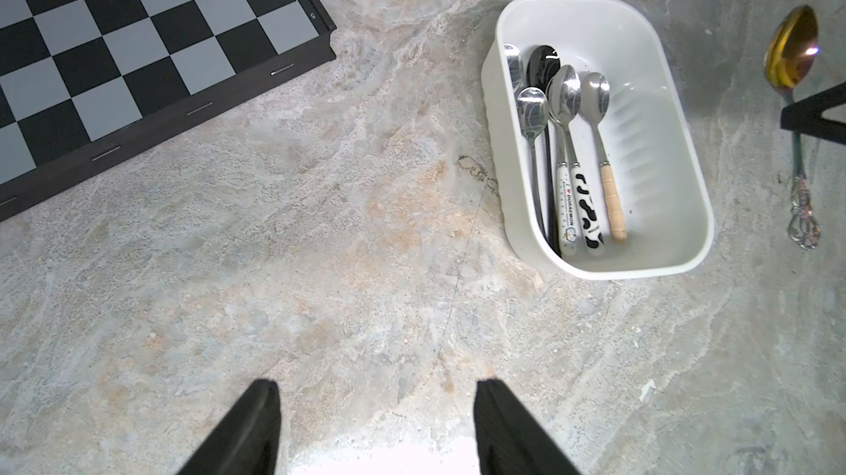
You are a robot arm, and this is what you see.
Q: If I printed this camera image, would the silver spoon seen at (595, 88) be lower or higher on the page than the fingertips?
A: higher
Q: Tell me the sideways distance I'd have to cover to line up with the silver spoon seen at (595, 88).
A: 23.0 centimeters right
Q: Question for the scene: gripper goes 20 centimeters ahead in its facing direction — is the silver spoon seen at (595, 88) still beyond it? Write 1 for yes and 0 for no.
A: 1
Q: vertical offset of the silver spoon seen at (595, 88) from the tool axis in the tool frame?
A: 2.6 centimeters up
